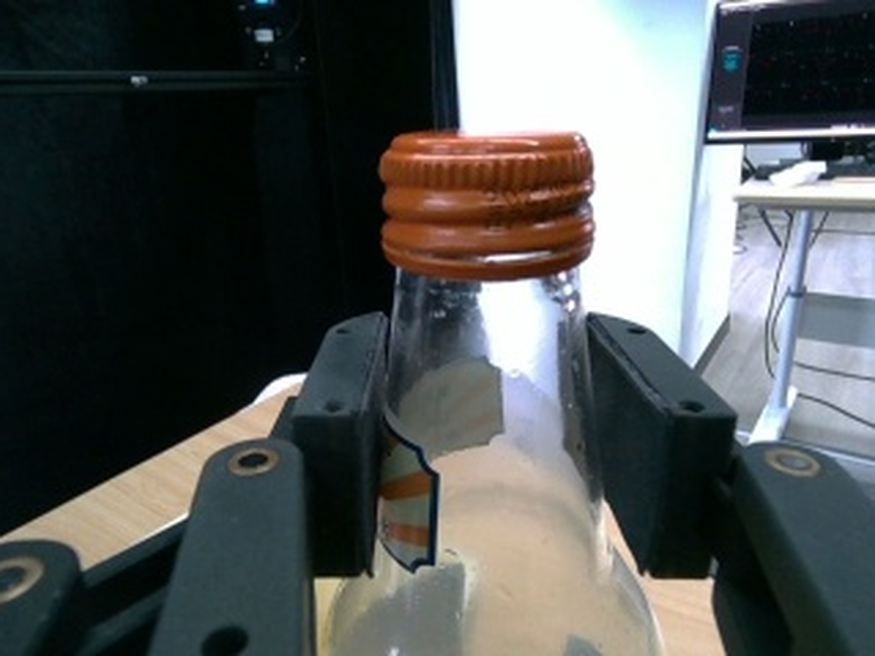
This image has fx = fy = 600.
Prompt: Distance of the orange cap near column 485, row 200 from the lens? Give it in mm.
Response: 73 millimeters.

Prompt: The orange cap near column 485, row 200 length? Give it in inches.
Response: 1.1 inches.

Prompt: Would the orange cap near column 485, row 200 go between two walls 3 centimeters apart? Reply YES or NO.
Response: YES.

